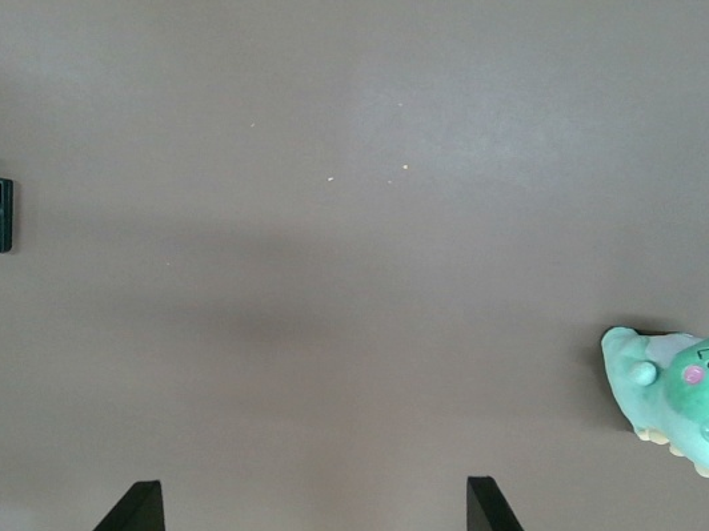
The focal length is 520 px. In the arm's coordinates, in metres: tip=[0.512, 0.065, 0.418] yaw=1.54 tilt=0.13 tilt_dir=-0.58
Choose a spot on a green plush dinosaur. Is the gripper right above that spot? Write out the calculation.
Green plush dinosaur: pixel (695, 394)
Spot straight below the gripper: (360, 270)
Gap right in the picture ≈ 0.287 m
Gap up in the picture ≈ -0.083 m
Picture right, in the arm's axes = (cos(yaw), sin(yaw)) = (cos(1.54), sin(1.54)) = (0.031, 1.000)
Picture up, in the arm's axes = (-sin(yaw), cos(yaw)) = (-1.000, 0.031)
Move = gap right * picture right + gap up * picture up = 0.287 * (0.031, 1.000) + (-0.083) * (-1.000, 0.031) = (0.092, 0.284) m
New position = tip + move = (0.512, 0.065) + (0.092, 0.284) = (0.604, 0.349) m
Length of the move = sqrt(0.092^2 + 0.284^2) = 0.299 m
Lined up (within 0.02 m)? 0.299 >= 0.02, so no
